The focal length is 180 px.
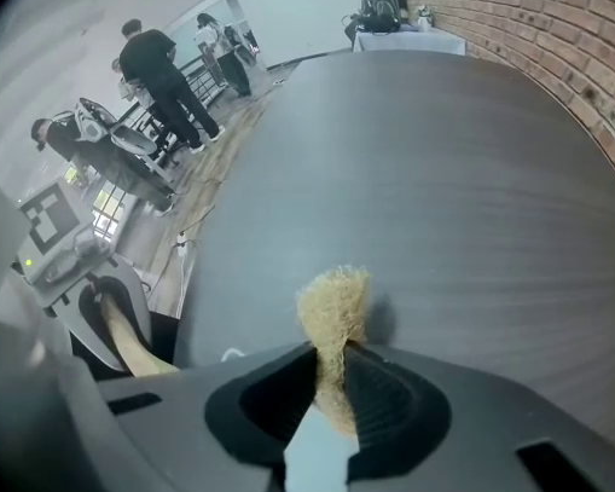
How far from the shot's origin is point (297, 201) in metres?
0.205

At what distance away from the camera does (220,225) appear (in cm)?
23.0

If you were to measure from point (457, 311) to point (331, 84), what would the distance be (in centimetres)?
47.4

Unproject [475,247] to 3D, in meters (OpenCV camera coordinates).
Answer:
(0.148, 0.000, 0.123)

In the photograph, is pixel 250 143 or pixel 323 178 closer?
pixel 323 178

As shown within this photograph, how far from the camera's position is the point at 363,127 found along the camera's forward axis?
23.0cm

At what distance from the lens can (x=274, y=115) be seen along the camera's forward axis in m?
0.322

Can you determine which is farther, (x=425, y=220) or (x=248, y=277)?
(x=248, y=277)

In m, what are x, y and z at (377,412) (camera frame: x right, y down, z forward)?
(0.032, 0.081, 0.064)

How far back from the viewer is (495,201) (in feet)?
0.427

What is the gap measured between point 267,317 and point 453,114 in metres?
0.378

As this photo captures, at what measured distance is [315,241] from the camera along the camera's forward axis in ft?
0.581

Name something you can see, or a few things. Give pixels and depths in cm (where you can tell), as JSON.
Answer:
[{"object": "scrubber", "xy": [334, 311], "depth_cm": 10.5}, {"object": "pan", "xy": [313, 469]}]

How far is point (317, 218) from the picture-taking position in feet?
0.615

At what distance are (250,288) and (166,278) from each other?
1.644m

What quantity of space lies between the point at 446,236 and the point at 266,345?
19.1 centimetres

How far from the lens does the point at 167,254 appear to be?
1.463 meters

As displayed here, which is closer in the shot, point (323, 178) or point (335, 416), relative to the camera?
point (335, 416)
